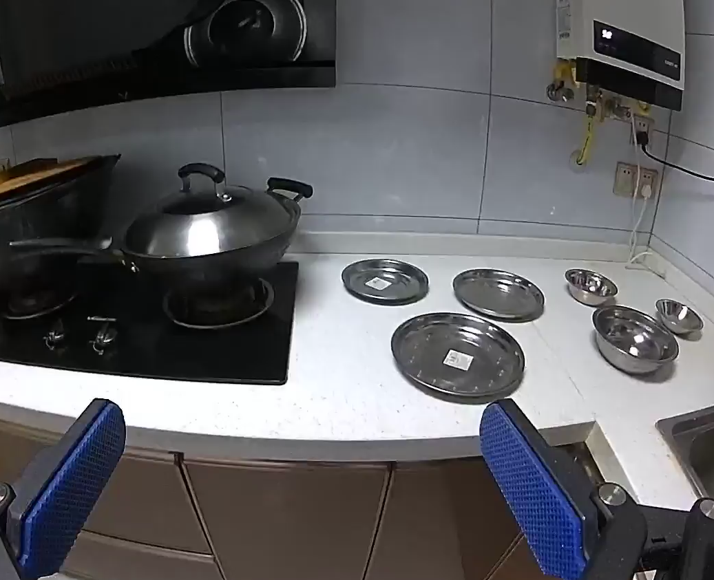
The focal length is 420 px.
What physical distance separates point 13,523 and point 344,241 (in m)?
0.893

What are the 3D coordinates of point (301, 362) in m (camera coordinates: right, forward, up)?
(-0.077, 0.593, -0.103)

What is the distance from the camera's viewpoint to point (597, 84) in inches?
27.08

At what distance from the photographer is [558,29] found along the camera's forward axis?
0.728 m

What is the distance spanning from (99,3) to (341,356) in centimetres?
62.4

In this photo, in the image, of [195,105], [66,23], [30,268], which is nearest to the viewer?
[66,23]

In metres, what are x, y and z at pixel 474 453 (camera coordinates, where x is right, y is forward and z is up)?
(0.155, 0.506, -0.208)

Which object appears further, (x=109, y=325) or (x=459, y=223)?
(x=459, y=223)

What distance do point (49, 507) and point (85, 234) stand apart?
2.358ft

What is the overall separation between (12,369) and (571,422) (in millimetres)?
820

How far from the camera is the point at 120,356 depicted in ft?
1.834

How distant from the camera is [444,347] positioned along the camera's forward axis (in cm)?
63.8

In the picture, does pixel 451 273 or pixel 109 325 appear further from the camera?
pixel 451 273

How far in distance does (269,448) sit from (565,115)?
0.906 m

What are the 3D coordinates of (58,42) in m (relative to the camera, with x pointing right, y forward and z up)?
(-0.424, 0.435, 0.370)

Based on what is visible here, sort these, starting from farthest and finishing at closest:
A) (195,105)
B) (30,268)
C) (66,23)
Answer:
(195,105), (30,268), (66,23)

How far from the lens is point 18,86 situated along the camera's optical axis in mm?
476

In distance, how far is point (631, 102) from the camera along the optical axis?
0.805 metres

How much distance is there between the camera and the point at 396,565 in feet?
2.224

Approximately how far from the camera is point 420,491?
1.802 ft

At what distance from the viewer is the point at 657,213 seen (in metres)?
0.969

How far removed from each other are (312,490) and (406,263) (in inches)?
19.34

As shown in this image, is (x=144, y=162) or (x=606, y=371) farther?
(x=144, y=162)
